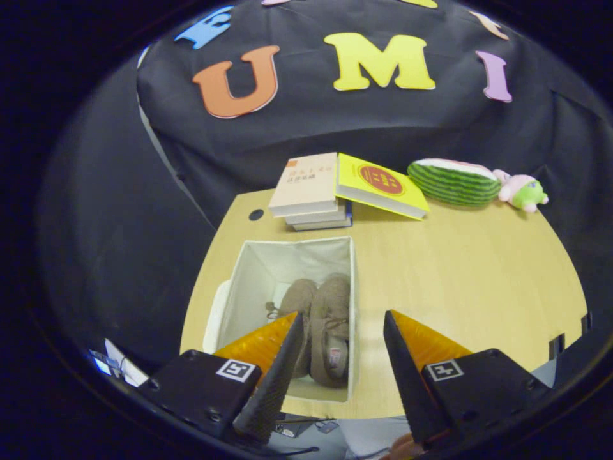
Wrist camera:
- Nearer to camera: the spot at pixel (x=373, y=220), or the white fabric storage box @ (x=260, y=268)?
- The white fabric storage box @ (x=260, y=268)
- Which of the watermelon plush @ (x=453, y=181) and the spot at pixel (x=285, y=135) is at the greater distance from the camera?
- The spot at pixel (x=285, y=135)
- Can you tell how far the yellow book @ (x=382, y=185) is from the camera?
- 51.0 cm
